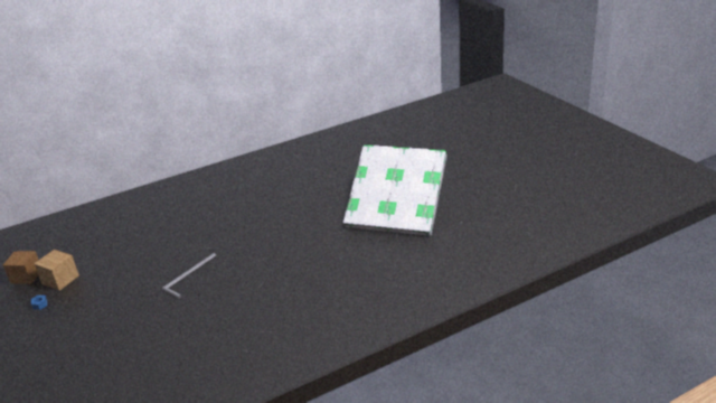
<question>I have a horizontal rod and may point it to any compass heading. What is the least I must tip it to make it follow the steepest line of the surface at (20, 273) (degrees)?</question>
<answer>about 90°</answer>
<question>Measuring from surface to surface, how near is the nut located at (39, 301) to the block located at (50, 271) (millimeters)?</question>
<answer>about 22 millimetres</answer>
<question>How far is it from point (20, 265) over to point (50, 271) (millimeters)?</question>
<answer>about 48 millimetres</answer>
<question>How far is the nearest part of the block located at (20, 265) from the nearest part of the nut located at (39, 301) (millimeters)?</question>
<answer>about 44 millimetres</answer>
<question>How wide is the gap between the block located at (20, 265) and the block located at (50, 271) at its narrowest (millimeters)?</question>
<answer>about 14 millimetres</answer>
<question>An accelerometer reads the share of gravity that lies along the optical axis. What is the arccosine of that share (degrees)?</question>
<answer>about 58°</answer>
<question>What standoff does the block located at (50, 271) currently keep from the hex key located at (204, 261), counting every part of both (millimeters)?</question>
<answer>about 125 millimetres</answer>
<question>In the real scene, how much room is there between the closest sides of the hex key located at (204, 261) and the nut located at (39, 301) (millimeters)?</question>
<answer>about 139 millimetres</answer>
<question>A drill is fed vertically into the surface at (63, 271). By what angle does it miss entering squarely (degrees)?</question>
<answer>about 89°</answer>
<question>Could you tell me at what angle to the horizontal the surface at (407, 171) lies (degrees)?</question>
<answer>about 28°</answer>
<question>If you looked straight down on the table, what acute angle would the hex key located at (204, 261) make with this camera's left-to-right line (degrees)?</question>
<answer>about 52°</answer>
